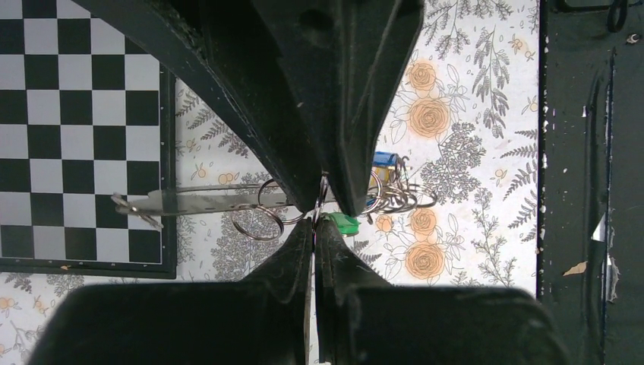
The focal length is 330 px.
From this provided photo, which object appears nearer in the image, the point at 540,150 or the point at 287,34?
the point at 287,34

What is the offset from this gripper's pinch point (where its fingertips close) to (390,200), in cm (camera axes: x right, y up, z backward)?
(7.1, 0.4, -18.7)

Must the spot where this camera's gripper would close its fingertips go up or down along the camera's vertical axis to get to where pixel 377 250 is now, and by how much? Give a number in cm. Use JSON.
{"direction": "down", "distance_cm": 4.9}

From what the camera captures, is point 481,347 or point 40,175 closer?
point 481,347

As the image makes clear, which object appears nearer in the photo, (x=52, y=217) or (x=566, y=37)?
(x=566, y=37)

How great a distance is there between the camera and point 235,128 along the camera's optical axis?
0.348 ft

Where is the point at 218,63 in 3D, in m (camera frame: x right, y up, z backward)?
(-0.026, 0.031, -0.081)

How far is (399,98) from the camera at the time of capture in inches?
13.01

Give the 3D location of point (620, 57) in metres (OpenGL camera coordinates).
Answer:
(0.285, 0.123, -0.311)

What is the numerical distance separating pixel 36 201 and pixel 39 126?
0.079 meters

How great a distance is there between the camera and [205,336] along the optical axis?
0.030 metres

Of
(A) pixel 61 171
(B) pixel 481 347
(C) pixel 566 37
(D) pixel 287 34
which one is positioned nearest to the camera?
(B) pixel 481 347

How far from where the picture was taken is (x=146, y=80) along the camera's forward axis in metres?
0.327

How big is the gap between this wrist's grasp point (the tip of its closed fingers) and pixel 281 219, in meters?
0.201

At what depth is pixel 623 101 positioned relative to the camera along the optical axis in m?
0.313

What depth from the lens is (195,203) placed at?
0.348 meters

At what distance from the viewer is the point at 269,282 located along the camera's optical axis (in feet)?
0.251

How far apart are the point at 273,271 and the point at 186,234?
304 mm

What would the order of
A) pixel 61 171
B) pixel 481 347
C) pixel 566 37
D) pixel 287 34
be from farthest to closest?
pixel 61 171 > pixel 566 37 > pixel 287 34 > pixel 481 347

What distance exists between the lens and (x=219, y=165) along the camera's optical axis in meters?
0.347

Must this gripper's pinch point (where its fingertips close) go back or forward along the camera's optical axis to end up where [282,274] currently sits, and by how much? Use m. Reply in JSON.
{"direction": "back", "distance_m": 0.067}

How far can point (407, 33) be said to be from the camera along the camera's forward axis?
4.38 inches

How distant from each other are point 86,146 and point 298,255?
1.124 ft

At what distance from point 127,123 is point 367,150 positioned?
12.04 inches

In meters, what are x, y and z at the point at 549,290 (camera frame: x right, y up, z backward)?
(0.232, -0.107, -0.331)

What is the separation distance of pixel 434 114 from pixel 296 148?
254 millimetres

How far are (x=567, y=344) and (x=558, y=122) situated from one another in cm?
22.7
